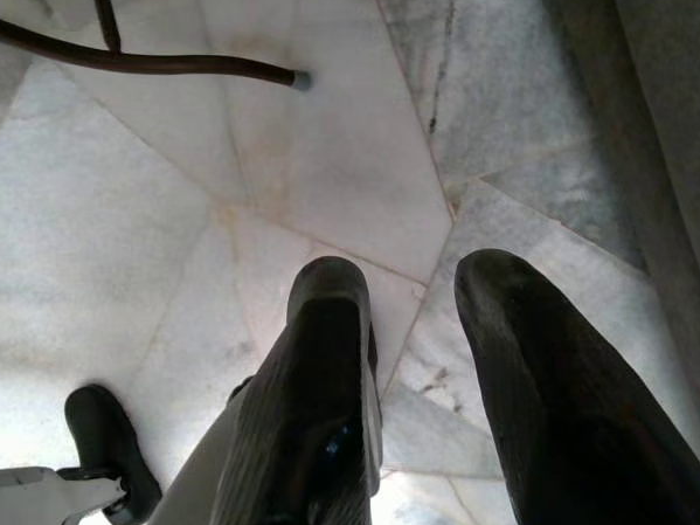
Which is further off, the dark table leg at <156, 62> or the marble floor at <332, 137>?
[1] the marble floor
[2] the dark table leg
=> [1]
